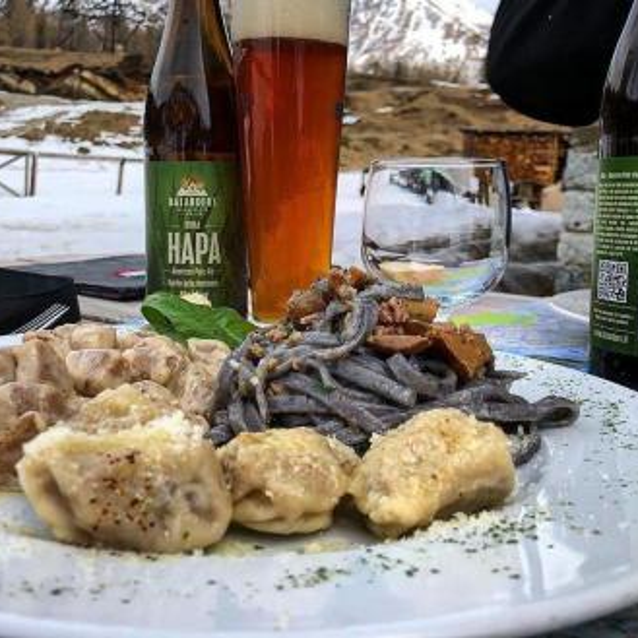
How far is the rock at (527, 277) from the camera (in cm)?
320.7
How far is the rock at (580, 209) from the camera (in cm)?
314.9
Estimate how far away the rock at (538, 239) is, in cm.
360.9
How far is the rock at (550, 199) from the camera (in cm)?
525.4
